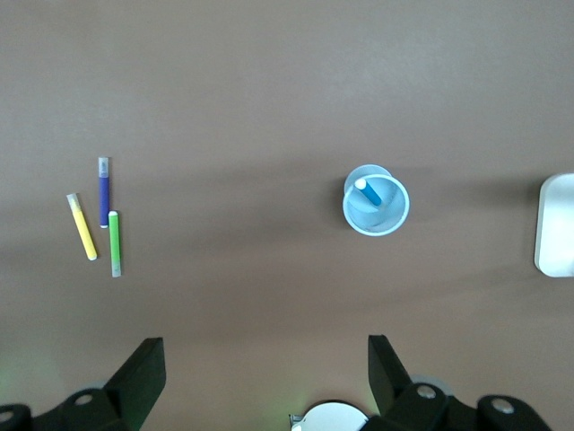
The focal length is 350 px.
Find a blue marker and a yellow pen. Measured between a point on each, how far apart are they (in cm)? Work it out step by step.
Blue marker: pixel (102, 162), depth: about 60.9 cm
Yellow pen: pixel (73, 197), depth: about 63.6 cm
Offset across the image: about 9.3 cm
Depth offset = 63.6 - 60.9 = 2.7 cm
Total distance = sqrt(offset across the image^2 + depth offset^2) = sqrt(9.3^2 + 2.7^2) = 9.7 cm
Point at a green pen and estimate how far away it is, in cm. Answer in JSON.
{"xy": [114, 219], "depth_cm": 63.4}
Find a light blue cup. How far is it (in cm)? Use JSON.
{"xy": [373, 220], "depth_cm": 53.8}
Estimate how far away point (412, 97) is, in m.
0.524
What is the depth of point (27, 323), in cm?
74.6
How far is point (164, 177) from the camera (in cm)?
61.1
